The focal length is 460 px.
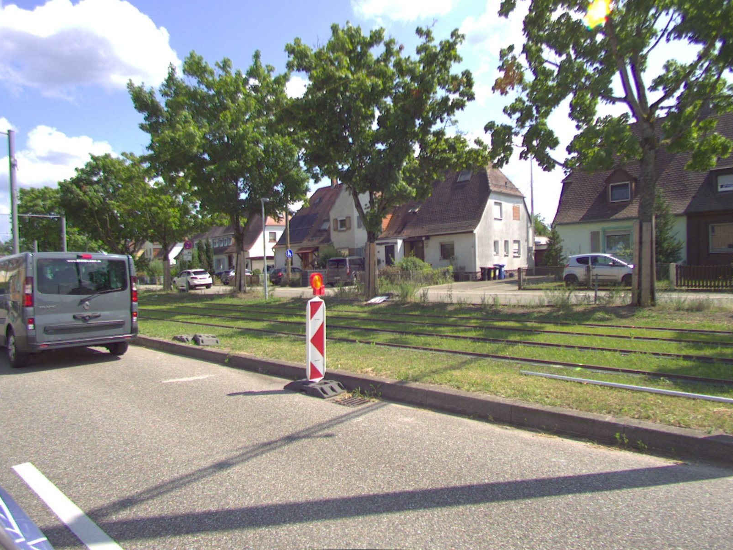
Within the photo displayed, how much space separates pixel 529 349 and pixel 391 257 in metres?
25.9

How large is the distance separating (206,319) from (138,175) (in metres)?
19.6

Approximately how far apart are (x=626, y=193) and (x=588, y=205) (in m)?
2.05

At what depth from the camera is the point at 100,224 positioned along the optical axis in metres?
39.6

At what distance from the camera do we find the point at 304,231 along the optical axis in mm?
44934

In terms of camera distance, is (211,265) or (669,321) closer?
(669,321)

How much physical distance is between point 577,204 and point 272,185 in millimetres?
18774

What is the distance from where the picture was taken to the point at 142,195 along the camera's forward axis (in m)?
31.5

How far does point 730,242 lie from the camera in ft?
73.1

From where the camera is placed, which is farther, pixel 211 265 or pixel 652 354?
pixel 211 265

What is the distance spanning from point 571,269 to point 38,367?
2130 centimetres

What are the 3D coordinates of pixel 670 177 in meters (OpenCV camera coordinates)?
(16.49, -5.16, 24.92)

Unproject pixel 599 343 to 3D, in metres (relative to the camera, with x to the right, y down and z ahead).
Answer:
(4.34, 1.23, 8.55)

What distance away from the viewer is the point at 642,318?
11.3 m

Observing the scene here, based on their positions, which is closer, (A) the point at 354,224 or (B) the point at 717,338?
(B) the point at 717,338

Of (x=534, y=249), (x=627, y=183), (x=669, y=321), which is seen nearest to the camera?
(x=669, y=321)

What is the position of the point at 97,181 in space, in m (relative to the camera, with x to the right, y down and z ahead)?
(-24.30, -8.21, 41.01)

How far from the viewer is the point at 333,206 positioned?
132 ft

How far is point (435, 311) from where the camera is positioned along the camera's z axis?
1471 centimetres

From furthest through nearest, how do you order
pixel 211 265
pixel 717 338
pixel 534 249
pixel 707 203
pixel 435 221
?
1. pixel 211 265
2. pixel 534 249
3. pixel 435 221
4. pixel 707 203
5. pixel 717 338

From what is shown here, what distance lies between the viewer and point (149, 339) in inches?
313

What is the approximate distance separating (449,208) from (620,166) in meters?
20.6

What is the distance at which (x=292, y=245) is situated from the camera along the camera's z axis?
44406mm
